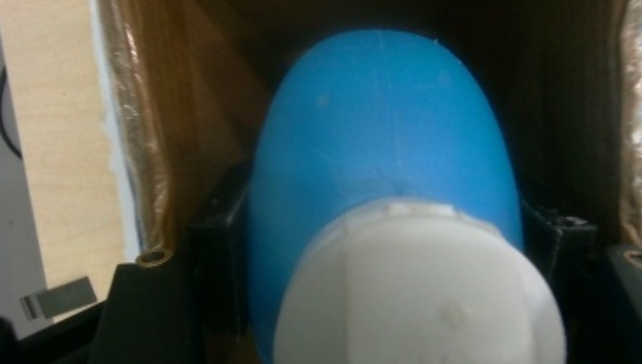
Query: Would you say point 326,205 is behind point 102,212, depth-wise, from the camera's view? (yes/no)
Result: no
Query: Estimate how far point 404,175 lies from point 380,114 in the physical scene.
Result: approx. 14mm
Query: What is the depth value of point 380,114?
Result: approx. 77mm
Query: does point 404,175 sit closer to the lens than point 67,126 does
(yes/no)
Result: yes
Query: Next, the distance between point 156,6 and point 583,88.
Result: approx. 98mm
Query: How distant is point 326,205 from point 102,212?
Result: approx. 266mm
Query: camera to point 156,6 distance pls
Result: approx. 90mm
